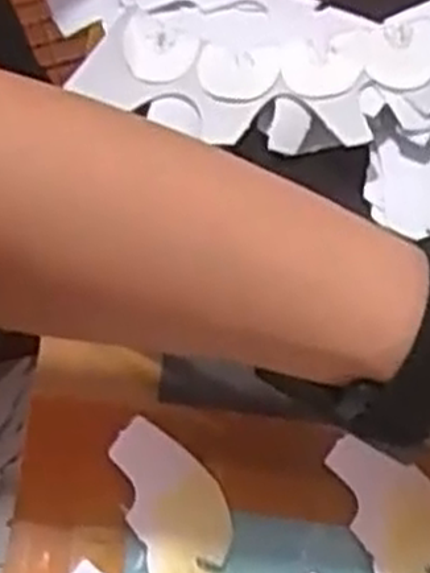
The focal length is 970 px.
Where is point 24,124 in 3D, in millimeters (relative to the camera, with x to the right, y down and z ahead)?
(-48, -40, 249)

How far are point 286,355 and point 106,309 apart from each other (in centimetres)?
5.4

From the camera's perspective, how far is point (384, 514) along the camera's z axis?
37.5cm

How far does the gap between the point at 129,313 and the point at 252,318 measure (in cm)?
3.4

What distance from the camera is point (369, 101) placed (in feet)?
1.444

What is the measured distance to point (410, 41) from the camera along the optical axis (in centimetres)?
44.7

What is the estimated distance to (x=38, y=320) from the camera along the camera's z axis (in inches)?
11.05

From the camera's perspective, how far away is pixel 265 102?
445 millimetres

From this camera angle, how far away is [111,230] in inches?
10.06

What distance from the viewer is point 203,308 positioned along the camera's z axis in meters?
0.271

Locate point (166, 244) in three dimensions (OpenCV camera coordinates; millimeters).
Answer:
(-13, -11, 261)

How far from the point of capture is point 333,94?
1.460 ft

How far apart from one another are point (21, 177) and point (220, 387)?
171 mm

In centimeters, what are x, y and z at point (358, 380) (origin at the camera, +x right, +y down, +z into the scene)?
(4.1, 2.8, 28.5)

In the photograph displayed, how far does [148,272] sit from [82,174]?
0.031 meters

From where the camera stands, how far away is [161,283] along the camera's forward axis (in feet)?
0.865
